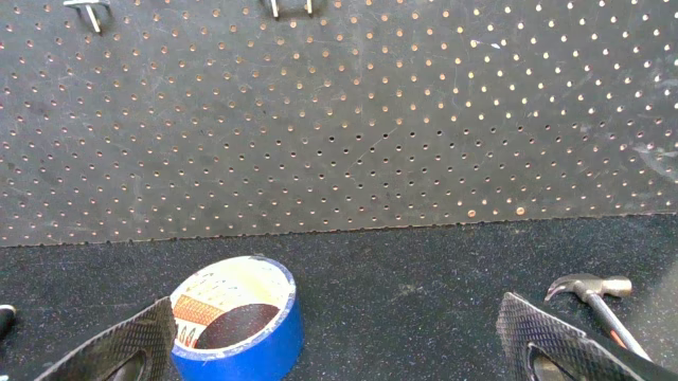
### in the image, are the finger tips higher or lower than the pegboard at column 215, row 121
Lower

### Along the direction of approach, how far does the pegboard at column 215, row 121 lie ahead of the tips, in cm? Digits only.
24.6

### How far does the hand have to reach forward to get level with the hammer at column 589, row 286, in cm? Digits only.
13.0

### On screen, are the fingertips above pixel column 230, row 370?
Yes

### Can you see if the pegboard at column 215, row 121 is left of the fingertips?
Yes

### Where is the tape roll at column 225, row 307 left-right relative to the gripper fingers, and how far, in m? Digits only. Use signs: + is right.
-0.094

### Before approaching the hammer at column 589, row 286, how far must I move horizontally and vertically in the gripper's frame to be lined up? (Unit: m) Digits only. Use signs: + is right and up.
[0.191, -0.114]

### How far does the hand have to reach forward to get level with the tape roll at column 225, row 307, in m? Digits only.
0.128

